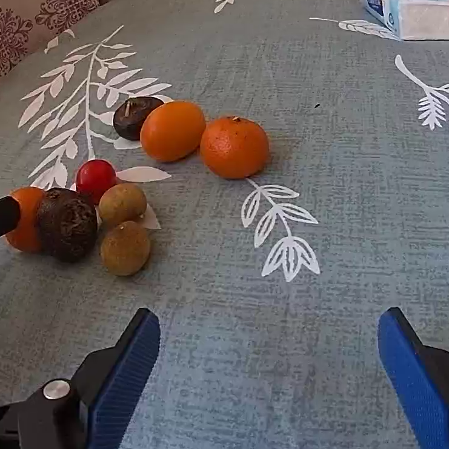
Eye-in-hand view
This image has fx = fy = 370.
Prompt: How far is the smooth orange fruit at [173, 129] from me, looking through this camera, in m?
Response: Roughly 0.223 m

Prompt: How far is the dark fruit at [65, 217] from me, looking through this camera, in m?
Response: Roughly 0.177 m

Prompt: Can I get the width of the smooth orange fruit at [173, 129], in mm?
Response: Roughly 44 mm

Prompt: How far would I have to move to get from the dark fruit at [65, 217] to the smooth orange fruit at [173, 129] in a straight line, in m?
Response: Roughly 0.086 m

